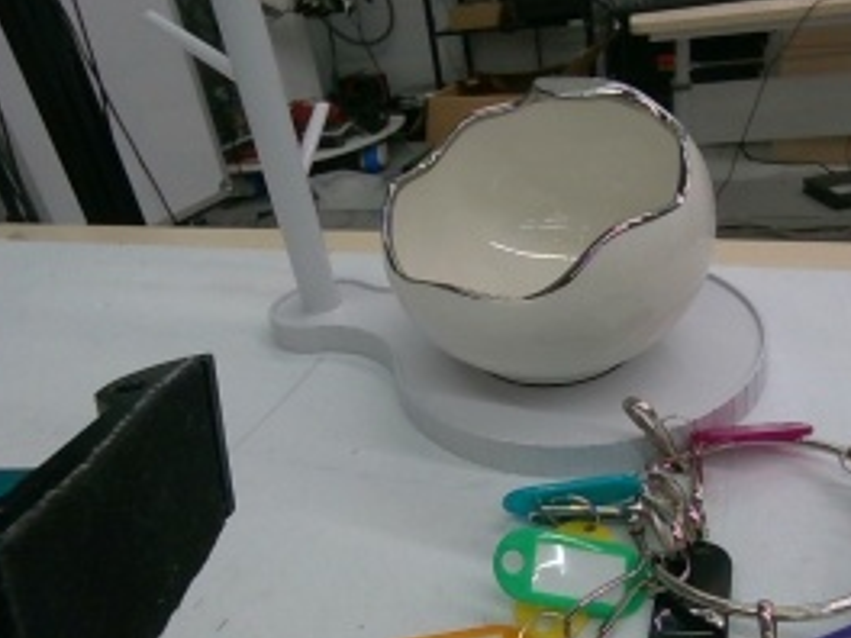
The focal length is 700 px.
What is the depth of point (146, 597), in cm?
7.3
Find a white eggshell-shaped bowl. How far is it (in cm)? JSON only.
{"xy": [549, 230], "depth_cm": 33.2}
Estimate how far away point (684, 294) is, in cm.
26.2
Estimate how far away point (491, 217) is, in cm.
33.2
